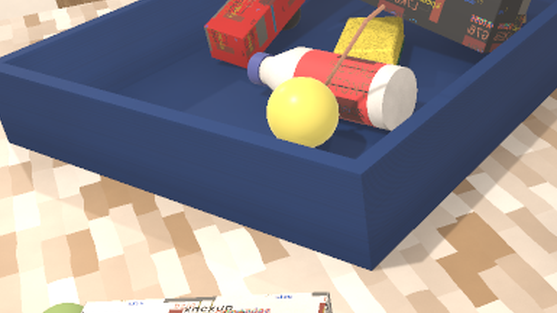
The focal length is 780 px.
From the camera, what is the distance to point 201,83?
0.81 m

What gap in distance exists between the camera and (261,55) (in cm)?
74.1

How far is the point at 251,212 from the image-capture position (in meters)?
0.57

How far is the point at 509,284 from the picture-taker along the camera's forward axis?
1.560 feet

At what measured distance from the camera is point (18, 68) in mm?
705
